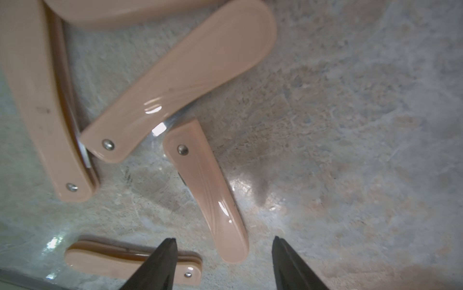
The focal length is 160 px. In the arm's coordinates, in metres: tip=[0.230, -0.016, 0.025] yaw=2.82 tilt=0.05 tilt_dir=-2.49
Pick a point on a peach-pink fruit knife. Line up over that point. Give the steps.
Peach-pink fruit knife: pixel (208, 190)
Spot straight below the gripper: (225, 230)
Gap right in the image: about -0.009 m
Gap up in the image: about 0.027 m
Image right, in the arm's axes = (cos(yaw), sin(yaw)) = (cos(2.82), sin(2.82)) = (-0.949, 0.316)
Image up, in the arm's axes = (-sin(yaw), cos(yaw)) = (-0.316, -0.949)
Move = gap right * image right + gap up * image up = -0.009 * (-0.949, 0.316) + 0.027 * (-0.316, -0.949) = (0.000, -0.028) m
Goal = tip + move = (0.230, -0.016) + (0.000, -0.028) = (0.230, -0.044) m
Length of the move = sqrt(0.000^2 + (-0.028)^2) = 0.028 m
Lined up before moving (within 0.02 m)? 0.028 >= 0.02, so no
